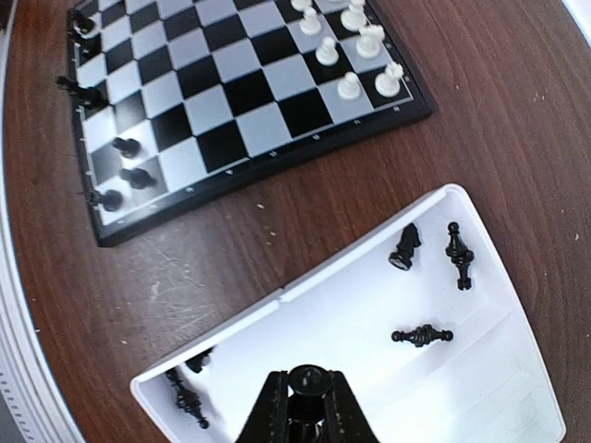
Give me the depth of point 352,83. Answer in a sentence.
I'd estimate 8.1 inches.

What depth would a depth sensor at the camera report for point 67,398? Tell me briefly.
Around 8.9 inches.

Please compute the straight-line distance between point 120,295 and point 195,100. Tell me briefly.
Somewhere around 6.7 inches.

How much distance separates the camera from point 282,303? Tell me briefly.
About 8.7 inches.

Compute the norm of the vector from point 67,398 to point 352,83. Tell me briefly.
~15.6 inches

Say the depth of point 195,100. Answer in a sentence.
The camera is 8.5 inches from point 195,100.

